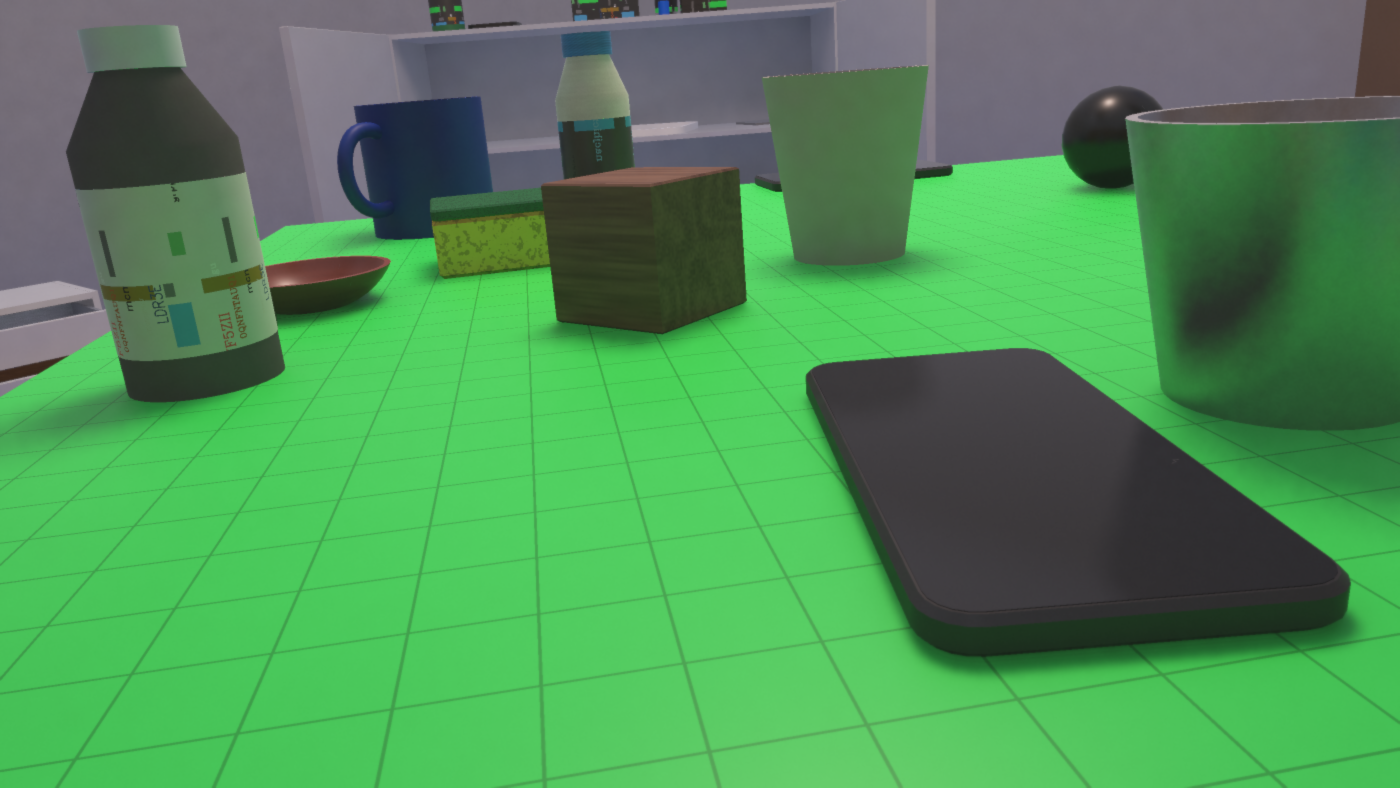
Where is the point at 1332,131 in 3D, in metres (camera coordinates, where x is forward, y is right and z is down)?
(0.218, 0.137, -0.057)

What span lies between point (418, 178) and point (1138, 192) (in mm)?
522

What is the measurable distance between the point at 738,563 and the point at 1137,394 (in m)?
0.145

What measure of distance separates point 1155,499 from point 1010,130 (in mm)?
3564

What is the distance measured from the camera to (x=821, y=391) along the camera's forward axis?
0.923 ft

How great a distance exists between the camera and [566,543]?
0.718ft

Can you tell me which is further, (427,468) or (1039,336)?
(1039,336)

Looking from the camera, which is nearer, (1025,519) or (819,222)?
(1025,519)

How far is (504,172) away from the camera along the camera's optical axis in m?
2.197

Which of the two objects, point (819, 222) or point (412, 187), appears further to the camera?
point (412, 187)

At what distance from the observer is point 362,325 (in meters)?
0.443

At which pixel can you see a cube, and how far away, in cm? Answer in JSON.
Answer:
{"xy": [645, 246], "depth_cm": 38.0}

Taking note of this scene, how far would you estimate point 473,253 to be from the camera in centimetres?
53.6

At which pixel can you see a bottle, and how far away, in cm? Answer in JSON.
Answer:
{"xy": [592, 108], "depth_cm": 59.9}

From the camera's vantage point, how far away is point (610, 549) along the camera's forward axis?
0.215 m

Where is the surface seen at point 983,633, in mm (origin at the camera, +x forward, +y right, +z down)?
(164, 46, 39)

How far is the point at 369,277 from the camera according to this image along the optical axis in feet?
1.555

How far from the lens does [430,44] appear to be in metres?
2.111

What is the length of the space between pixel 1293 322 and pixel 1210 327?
0.062ft
